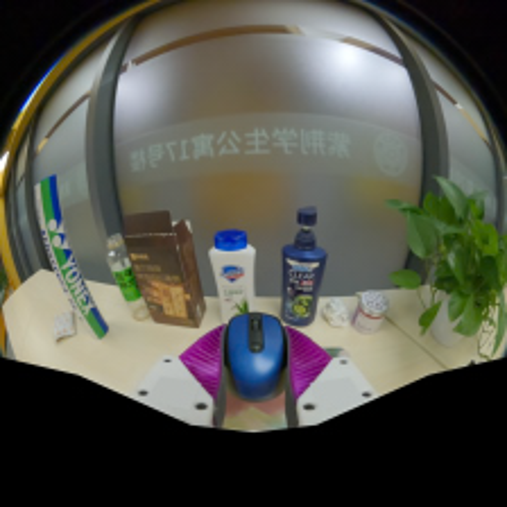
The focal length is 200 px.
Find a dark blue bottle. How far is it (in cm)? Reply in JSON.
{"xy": [304, 261], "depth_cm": 31.9}
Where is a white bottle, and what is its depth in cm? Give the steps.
Location: (234, 261)
Endpoints: (216, 278), (251, 271)
Apparent size = sqrt((251 - 216)**2 + (278 - 271)**2) = 36 px
Physical size ~ 6.4 cm
Distance from the camera = focal length * physical size / apparent size = 200 * 6.4 / 36 = 35.6 cm
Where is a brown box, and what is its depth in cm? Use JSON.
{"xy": [161, 250], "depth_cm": 31.0}
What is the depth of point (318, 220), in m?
0.484
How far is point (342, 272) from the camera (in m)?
0.547
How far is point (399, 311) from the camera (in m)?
0.387
